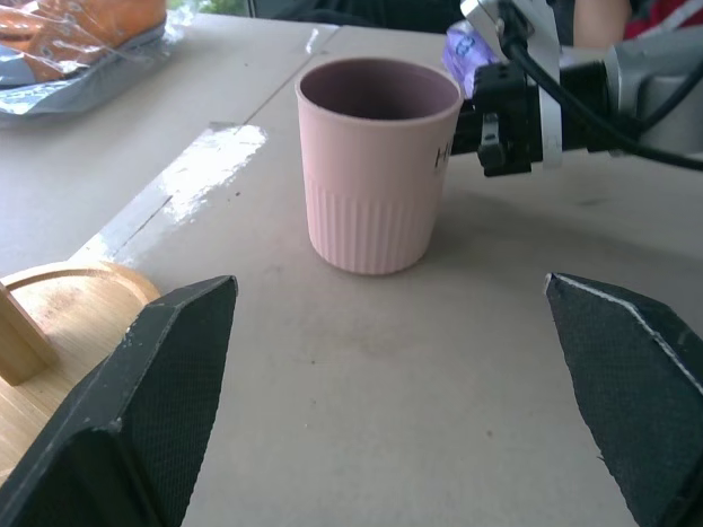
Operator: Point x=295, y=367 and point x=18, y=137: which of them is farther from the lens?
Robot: Point x=18, y=137.
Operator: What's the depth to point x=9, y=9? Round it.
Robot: 38 centimetres.
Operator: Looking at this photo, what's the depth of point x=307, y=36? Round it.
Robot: 54 centimetres.
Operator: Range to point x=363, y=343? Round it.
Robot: 22 centimetres.
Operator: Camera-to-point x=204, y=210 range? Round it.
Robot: 30 centimetres.
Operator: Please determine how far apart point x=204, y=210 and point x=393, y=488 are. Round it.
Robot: 21 centimetres.
